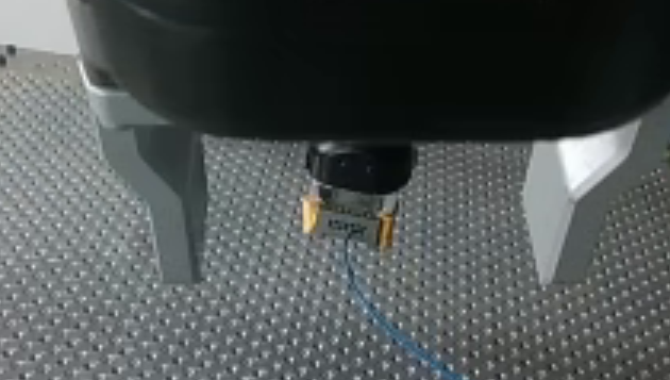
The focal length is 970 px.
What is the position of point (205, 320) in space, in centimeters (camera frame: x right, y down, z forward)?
(-10.0, 10.2, 74.6)

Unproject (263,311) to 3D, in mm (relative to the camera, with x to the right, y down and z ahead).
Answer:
(-57, 96, 765)

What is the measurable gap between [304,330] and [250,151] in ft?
0.887

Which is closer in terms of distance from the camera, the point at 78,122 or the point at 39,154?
the point at 39,154

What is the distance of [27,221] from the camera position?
0.826 metres

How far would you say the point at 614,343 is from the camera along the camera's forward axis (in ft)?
2.573

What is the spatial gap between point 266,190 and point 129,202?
13.0 centimetres

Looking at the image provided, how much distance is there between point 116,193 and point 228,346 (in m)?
0.225

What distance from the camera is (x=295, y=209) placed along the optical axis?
2.932 feet

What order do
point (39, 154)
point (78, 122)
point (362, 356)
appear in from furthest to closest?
point (78, 122) > point (39, 154) > point (362, 356)

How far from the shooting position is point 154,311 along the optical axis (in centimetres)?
74.9

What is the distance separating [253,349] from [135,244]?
6.30 inches

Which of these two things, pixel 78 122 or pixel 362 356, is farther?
pixel 78 122

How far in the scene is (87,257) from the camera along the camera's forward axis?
79.5cm

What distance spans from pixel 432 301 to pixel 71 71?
0.509 m

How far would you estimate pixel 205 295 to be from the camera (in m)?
0.771

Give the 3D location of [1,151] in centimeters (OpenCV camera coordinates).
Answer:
(-31.7, -3.6, 91.3)

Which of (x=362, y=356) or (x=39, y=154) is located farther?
(x=39, y=154)

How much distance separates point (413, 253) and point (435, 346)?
4.70 inches

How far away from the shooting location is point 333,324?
30.02 inches

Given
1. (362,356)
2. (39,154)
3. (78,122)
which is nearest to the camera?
(362,356)

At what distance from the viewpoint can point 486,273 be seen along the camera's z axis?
2.775 ft

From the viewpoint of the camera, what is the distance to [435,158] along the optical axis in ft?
3.300
